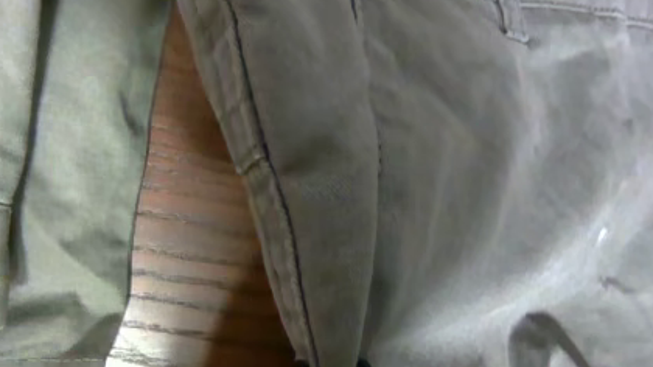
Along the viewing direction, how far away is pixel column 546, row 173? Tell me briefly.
Looks like 0.216 m.

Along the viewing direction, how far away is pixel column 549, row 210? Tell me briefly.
Looks like 0.217 m.

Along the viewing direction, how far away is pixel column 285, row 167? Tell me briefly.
Looks like 0.160 m.

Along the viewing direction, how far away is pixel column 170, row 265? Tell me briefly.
Looks like 0.182 m.

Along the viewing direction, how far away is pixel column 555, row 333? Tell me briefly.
Looks like 0.231 m.

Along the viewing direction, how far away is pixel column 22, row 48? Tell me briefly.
Looks like 0.128 m.

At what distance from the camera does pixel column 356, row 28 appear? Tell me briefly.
About 0.187 m from the camera.

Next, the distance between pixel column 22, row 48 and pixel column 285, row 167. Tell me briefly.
About 0.076 m apart.

